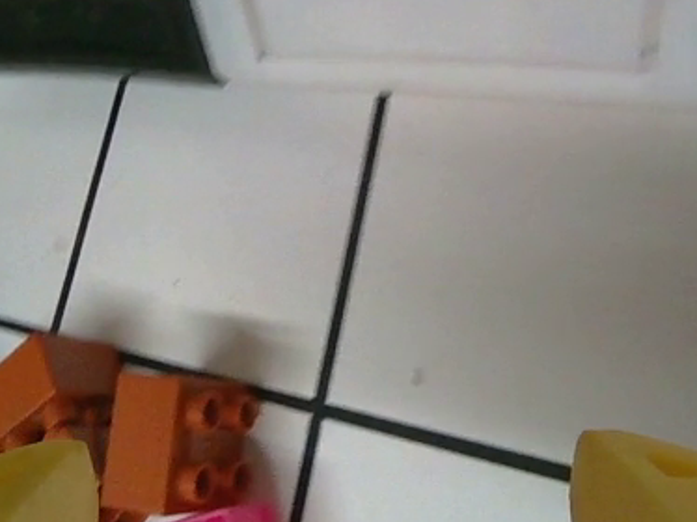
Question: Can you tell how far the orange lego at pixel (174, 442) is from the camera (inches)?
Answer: 6.8in

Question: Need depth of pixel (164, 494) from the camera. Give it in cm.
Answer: 17.1cm

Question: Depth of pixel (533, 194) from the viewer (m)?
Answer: 0.181m

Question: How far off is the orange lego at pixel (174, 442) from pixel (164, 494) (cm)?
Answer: 1.2cm

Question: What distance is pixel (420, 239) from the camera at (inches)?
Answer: 7.5in

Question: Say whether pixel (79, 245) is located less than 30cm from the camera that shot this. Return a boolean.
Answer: True

